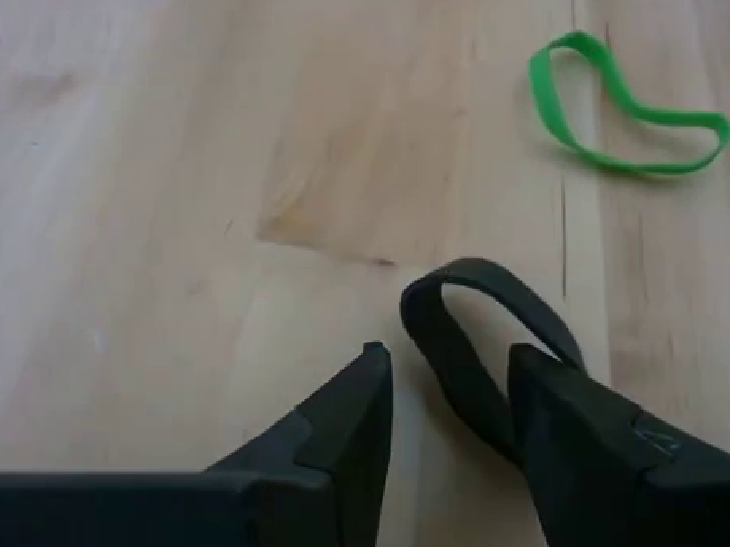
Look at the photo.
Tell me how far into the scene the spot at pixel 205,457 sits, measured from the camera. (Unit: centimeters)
10.3 centimeters
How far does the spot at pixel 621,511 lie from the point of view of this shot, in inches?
2.3 inches
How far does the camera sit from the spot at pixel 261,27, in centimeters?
14.5 centimeters
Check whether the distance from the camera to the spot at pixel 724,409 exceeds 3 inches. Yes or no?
Yes
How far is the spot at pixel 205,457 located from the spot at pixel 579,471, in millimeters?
70 millimeters
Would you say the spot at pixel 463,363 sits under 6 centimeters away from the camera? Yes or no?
No
